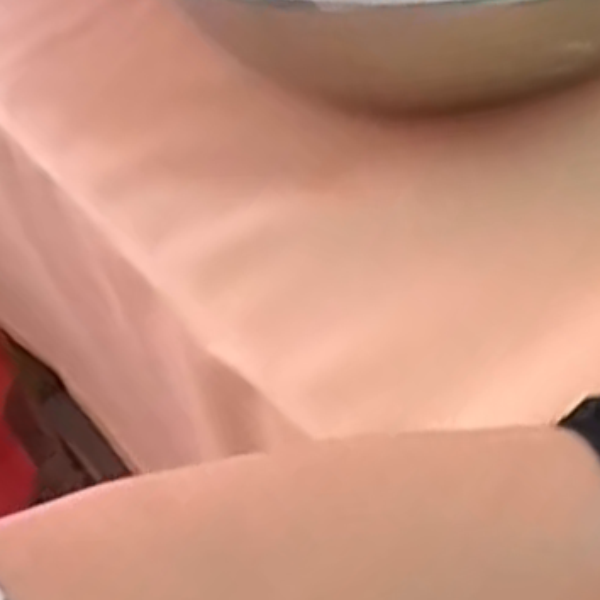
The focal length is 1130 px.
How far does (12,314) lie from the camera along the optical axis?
2.996 feet

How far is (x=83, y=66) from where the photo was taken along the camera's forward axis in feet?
1.937

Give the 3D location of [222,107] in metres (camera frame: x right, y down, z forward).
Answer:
(-0.038, -0.095, 0.558)

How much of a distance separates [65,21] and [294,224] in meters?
0.212

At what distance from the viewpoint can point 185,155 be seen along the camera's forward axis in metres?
0.536

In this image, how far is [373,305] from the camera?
454mm

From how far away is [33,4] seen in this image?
2.054 feet

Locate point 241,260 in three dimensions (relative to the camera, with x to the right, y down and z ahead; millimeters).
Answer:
(-24, -17, 476)

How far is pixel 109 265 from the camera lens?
0.518 metres

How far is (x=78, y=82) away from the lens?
0.580 m

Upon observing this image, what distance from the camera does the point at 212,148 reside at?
537 mm

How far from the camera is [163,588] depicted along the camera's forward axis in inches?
7.54

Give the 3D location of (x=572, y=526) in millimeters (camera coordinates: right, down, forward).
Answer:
(51, 42, 212)
